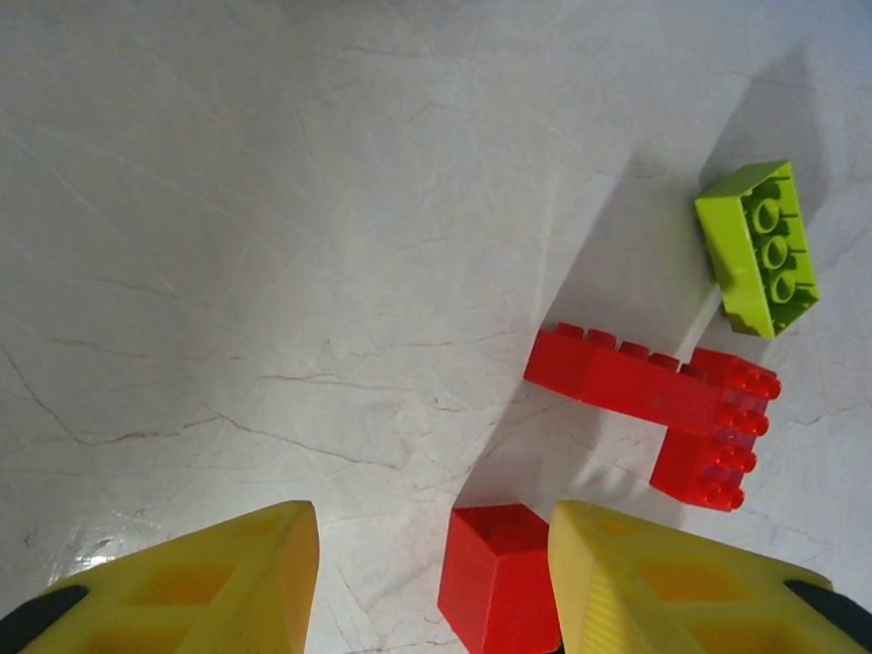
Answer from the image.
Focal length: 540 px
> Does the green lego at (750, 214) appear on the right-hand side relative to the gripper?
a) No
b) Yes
b)
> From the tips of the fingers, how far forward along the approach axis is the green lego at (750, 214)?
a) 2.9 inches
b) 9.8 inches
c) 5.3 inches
c)
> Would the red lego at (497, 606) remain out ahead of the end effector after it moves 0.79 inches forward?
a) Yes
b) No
a)
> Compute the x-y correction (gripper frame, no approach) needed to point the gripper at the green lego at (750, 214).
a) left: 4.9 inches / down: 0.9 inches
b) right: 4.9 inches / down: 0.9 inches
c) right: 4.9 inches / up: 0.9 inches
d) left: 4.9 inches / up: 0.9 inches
c)
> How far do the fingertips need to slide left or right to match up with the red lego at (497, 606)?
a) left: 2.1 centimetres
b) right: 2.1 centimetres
b)
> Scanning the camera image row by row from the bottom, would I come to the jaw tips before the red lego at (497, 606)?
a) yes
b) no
b)
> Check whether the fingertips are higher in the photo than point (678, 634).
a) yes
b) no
a)
